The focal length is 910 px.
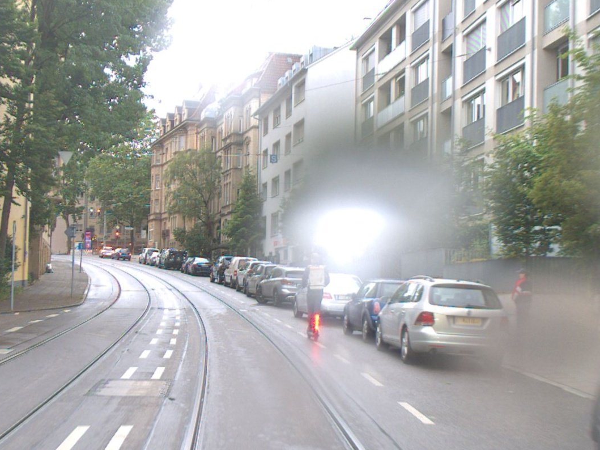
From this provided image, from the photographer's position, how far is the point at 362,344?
19730 millimetres

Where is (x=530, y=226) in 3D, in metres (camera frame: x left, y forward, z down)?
(-5.76, 23.04, 0.05)

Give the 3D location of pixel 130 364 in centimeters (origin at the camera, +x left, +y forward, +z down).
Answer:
(270, 1445, 211)

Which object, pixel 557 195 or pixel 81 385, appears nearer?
pixel 81 385

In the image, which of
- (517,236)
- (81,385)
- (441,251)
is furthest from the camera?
(441,251)

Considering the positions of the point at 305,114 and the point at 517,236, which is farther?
the point at 305,114

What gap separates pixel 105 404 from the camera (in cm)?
998

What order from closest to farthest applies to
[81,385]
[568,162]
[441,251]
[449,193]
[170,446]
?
1. [170,446]
2. [81,385]
3. [568,162]
4. [441,251]
5. [449,193]

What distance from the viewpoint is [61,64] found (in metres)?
43.6

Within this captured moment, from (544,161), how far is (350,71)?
1842 inches

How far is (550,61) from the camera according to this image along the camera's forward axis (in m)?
33.1

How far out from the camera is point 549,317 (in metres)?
22.9

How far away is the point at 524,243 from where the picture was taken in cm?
2284

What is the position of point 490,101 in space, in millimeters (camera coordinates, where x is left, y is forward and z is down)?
(-7737, 37536, -4784)

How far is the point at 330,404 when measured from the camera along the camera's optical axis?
10416 mm

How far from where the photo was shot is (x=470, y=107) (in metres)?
41.2

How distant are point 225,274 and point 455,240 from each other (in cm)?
2633

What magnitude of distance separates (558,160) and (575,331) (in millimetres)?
4734

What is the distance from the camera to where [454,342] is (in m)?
15.2

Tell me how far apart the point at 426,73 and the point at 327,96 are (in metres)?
20.7

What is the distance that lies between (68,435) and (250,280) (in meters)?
37.1

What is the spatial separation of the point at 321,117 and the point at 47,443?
196 feet

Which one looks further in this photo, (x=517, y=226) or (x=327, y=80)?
(x=327, y=80)
